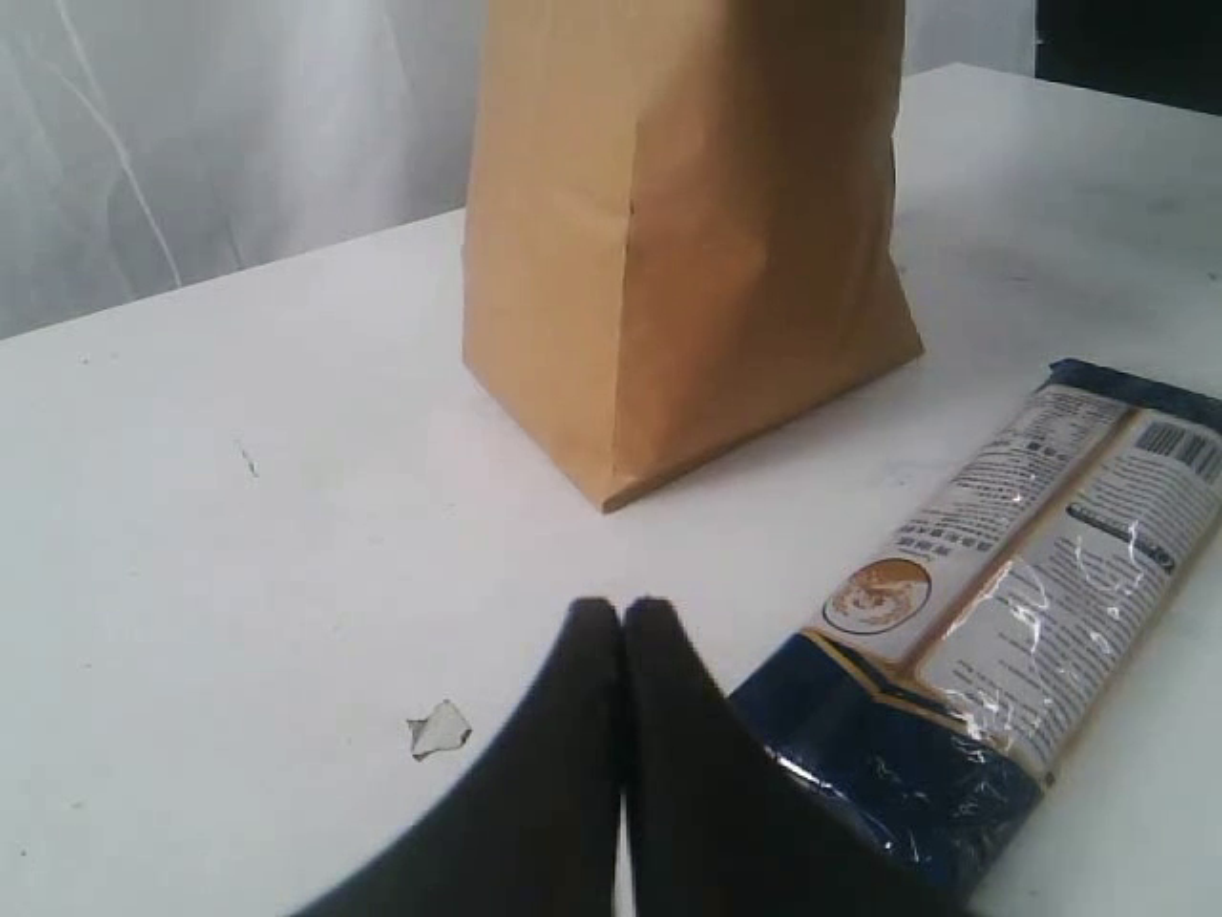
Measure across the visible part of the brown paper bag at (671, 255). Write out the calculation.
Actual size: about 20.4 cm
Endpoints: (464, 255), (890, 255)
Size in pixels = 890 - 464 = 426 px
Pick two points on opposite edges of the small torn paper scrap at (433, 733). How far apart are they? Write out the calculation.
Actual size: about 2.1 cm
Endpoints: (409, 746), (464, 717)
Size in pixels = sqrt((464 - 409)^2 + (746 - 717)^2) = 62 px
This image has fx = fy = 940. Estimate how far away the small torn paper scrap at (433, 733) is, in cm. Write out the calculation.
Depth = focal length * actual size / size in pixels = 940 * 2.1 / 62 = 31.8 cm
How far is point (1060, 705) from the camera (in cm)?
29.1
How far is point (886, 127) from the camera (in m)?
0.420
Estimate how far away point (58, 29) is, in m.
0.661
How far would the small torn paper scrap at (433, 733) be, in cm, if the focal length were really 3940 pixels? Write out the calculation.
Depth = focal length * actual size / size in pixels = 3940 * 2.1 / 62 = 133.5 cm
